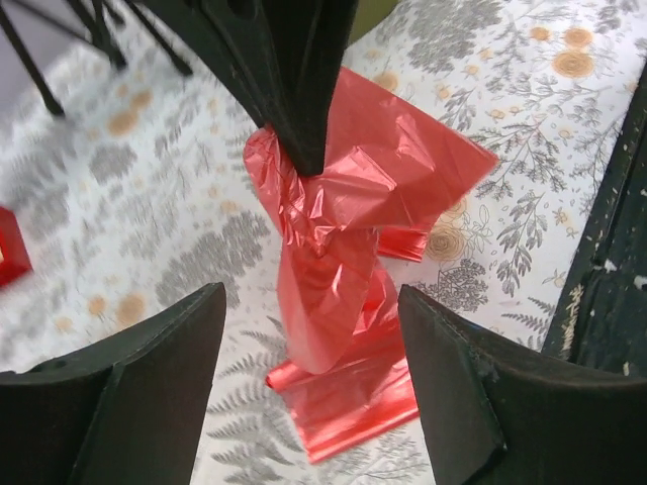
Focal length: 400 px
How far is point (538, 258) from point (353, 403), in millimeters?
207
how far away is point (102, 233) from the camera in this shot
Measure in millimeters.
433
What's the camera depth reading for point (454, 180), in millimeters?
214
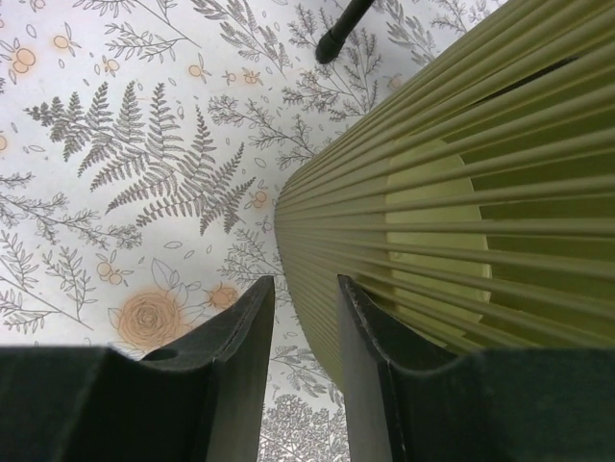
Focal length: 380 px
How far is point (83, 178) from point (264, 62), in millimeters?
162
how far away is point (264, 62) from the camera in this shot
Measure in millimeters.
300
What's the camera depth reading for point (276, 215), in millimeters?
298
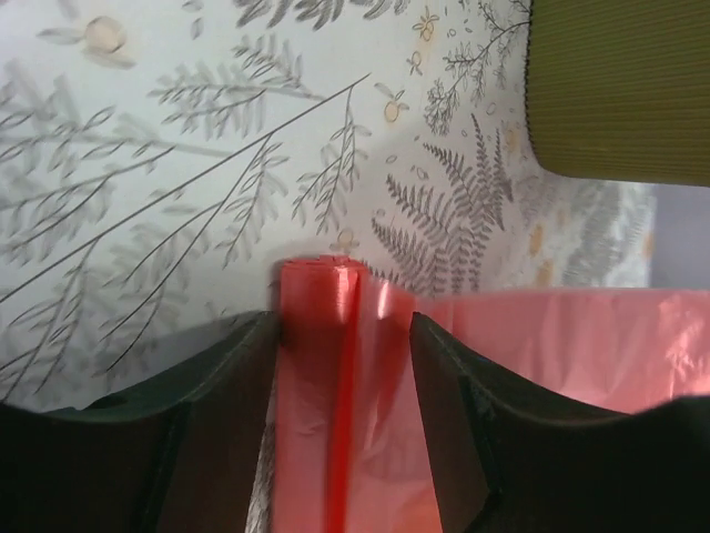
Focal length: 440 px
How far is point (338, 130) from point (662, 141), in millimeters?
177
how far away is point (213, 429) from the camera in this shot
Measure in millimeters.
80
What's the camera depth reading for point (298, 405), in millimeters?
155
